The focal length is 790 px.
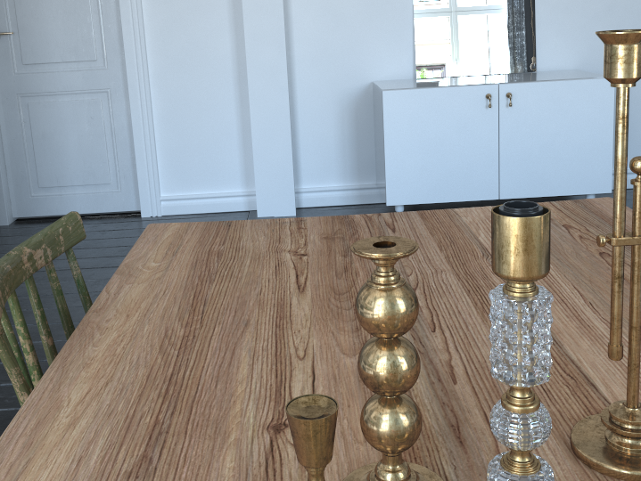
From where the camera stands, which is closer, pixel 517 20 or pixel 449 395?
pixel 449 395

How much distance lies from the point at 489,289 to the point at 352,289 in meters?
0.22

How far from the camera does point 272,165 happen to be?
4.45 metres

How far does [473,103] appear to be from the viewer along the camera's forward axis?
4034mm

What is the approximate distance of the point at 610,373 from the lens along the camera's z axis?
37.4 inches

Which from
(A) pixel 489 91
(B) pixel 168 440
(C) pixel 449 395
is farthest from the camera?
(A) pixel 489 91

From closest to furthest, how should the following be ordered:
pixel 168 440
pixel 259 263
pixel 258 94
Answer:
pixel 168 440
pixel 259 263
pixel 258 94

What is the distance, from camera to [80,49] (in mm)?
4481

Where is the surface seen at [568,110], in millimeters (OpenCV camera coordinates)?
(1288, -675, 4059)

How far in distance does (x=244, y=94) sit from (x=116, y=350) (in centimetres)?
361

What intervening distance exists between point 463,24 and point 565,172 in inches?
40.9

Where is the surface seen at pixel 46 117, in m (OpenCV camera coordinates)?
(-1.62, -0.73, 4.59)

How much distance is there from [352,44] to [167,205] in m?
1.46

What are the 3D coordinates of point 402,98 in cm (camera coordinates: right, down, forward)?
(42, -73, 401)

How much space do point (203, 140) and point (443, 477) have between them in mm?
4003

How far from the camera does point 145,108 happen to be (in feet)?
14.8

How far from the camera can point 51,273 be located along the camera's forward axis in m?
1.32

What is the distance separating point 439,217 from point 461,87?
2507mm

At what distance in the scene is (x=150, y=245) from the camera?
155cm

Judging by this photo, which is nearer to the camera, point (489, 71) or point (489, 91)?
point (489, 91)

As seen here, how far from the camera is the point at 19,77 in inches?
178

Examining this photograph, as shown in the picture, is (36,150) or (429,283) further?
(36,150)

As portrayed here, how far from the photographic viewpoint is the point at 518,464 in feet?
1.85
